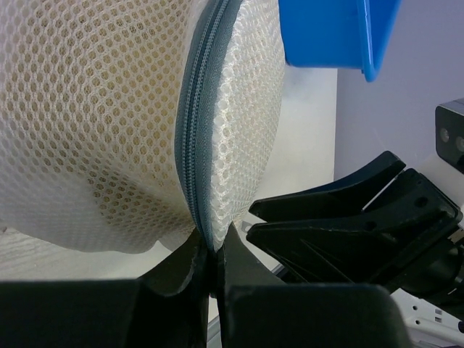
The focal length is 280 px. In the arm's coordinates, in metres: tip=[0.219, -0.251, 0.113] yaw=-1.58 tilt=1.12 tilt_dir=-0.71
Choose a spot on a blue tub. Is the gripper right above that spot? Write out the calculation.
Blue tub: pixel (326, 32)
Spot straight below the gripper: (108, 201)
Gap right in the picture ≈ 0.260 m
Gap up in the picture ≈ 0.191 m
Picture right, in the arm's axes = (cos(yaw), sin(yaw)) = (cos(-1.58), sin(-1.58)) = (-0.009, -1.000)
Picture up, in the arm's axes = (-sin(yaw), cos(yaw)) = (1.000, -0.009)
Move = gap right × picture right + gap up × picture up = 0.260 × (-0.009, -1.000) + 0.191 × (1.000, -0.009) = (0.189, -0.262) m
New position = tip + move = (0.219, -0.251) + (0.189, -0.262) = (0.408, -0.513) m
Length of the move = √(0.189² + (-0.262)²) = 0.323 m
Lined up (within 0.02 m)? 0.323 ≥ 0.02, so no
